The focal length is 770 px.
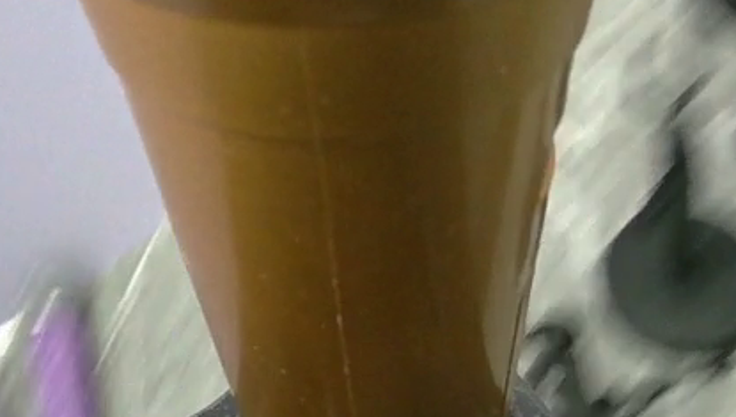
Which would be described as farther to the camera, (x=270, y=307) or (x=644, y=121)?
(x=644, y=121)

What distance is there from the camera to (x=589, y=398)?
49.9 centimetres

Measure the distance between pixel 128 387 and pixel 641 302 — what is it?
1.368 feet

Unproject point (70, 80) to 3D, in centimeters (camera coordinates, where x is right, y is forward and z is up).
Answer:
(-22.6, 61.6, 9.6)

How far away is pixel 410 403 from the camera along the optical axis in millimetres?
79

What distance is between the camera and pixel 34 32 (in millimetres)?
580

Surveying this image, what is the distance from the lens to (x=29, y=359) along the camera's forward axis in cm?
70.6

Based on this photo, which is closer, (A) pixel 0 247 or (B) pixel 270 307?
(B) pixel 270 307

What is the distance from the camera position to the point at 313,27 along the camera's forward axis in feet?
0.164

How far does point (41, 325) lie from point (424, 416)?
70.9cm

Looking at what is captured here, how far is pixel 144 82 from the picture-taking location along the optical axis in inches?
2.32

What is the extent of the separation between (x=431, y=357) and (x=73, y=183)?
65.2 cm

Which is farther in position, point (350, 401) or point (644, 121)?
point (644, 121)

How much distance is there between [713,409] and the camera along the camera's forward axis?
0.466 metres

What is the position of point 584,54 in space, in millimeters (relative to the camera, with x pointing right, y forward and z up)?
(183, 644, 129)

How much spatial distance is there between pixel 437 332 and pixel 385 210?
1.7cm

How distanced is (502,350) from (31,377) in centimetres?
70.0

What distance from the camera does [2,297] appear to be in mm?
718

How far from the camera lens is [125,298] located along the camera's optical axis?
2.272 feet

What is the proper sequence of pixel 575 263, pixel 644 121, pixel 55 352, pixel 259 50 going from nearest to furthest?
1. pixel 259 50
2. pixel 575 263
3. pixel 644 121
4. pixel 55 352

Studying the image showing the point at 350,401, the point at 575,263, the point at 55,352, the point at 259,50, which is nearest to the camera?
the point at 259,50

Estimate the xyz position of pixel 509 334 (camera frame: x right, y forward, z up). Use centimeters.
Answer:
(1.6, 8.3, -1.4)

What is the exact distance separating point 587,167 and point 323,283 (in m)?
0.552
